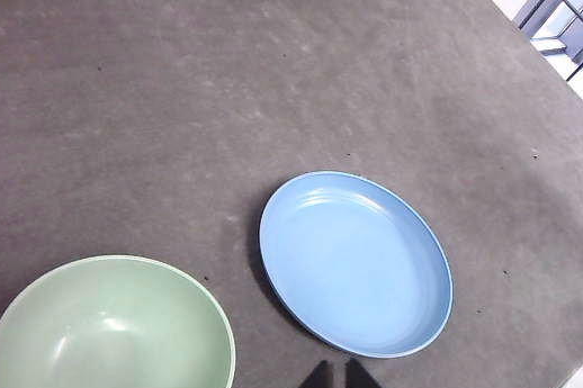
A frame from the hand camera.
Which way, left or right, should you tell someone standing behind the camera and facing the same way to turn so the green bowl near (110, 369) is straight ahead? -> Left
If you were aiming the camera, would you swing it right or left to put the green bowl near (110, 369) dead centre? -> Left
